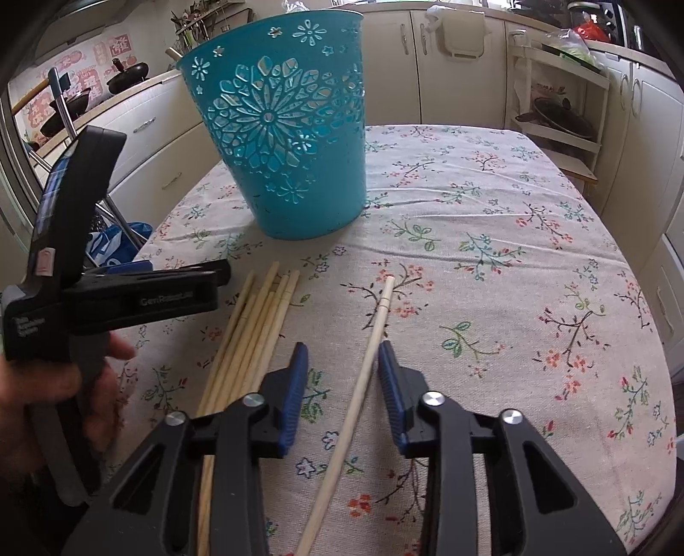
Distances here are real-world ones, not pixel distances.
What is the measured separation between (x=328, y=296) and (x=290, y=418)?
9.2cm

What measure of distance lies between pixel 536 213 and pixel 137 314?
0.938 feet

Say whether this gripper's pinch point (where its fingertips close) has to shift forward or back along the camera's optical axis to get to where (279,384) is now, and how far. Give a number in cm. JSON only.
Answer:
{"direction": "back", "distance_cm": 4.0}

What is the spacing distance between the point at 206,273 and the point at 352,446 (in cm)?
10.8

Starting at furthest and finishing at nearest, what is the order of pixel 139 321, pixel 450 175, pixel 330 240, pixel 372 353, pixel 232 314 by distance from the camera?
1. pixel 450 175
2. pixel 330 240
3. pixel 232 314
4. pixel 372 353
5. pixel 139 321

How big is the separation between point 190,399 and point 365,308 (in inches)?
4.71

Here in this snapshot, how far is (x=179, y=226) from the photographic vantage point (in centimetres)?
25.7

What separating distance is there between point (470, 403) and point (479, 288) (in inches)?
2.79

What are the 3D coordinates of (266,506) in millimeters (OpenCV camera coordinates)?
(-35, 101, 85)

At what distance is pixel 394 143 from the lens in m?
0.300

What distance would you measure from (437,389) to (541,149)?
971mm

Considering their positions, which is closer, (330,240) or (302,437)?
(302,437)

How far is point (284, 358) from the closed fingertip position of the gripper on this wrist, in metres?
0.034

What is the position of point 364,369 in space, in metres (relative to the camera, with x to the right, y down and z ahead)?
(0.010, 0.042, 0.127)

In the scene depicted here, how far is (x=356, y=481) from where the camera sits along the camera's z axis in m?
0.091

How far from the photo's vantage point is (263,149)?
0.139 m

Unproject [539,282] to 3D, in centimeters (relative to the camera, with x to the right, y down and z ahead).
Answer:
(12.8, -0.3, 13.7)

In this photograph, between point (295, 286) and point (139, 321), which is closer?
point (139, 321)

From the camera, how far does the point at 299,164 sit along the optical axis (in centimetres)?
15.1

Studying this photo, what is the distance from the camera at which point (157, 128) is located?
84.5cm

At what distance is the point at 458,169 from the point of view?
237 mm

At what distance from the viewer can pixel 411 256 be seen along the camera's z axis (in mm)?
172

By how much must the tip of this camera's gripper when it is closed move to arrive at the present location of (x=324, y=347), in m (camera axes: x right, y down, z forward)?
(-0.011, -0.004, 0.010)

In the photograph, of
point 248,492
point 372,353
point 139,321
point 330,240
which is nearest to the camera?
point 248,492

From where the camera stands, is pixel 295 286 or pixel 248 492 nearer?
pixel 248 492

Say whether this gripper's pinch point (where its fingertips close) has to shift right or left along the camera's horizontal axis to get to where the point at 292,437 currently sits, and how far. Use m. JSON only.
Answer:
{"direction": "left", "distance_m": 0.018}

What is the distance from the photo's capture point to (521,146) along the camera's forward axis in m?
0.257
